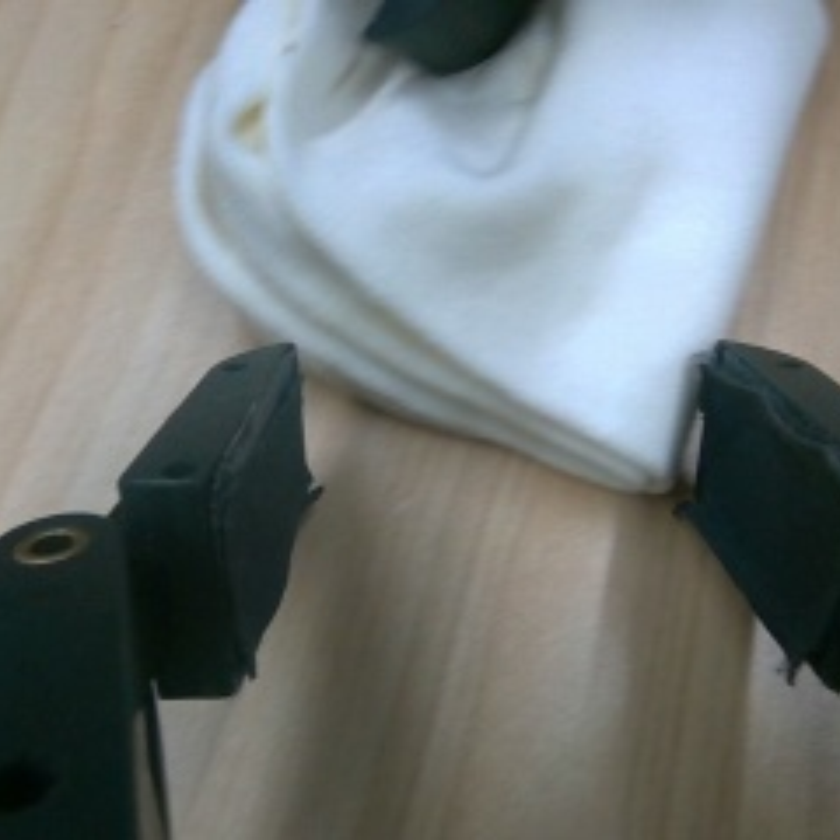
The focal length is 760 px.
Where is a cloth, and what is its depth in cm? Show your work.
Position in the image: (484, 225)
Endpoints: (204, 73), (752, 256)
Size in pixels = sqrt((752 - 204)**2 + (256 - 73)**2) = 578 px
Physical size ~ 7.3 cm
Depth = focal length * physical size / size in pixels = 760 * 7.3 / 578 = 9.6 cm
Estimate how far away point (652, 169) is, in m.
0.09
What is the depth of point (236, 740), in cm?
9.5
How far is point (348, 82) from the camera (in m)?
0.09
